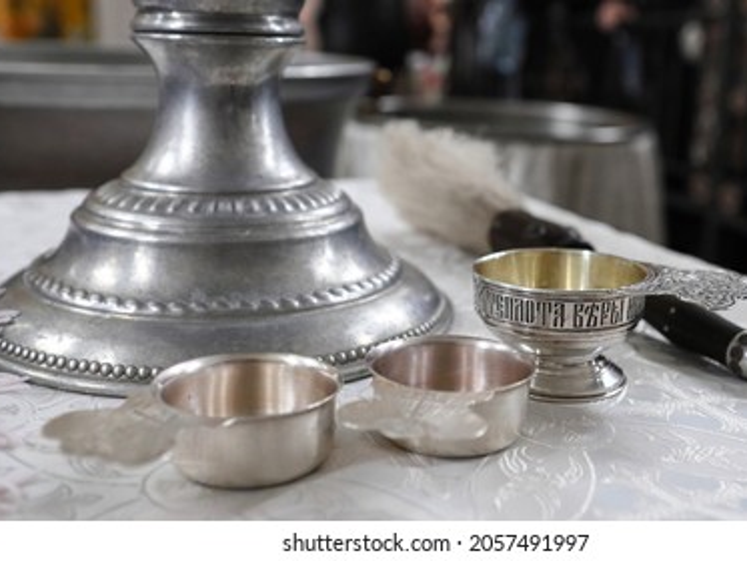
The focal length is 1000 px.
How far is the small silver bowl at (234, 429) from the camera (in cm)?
41.9
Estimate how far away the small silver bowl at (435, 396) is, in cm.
43.8
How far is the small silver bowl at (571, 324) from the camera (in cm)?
51.2
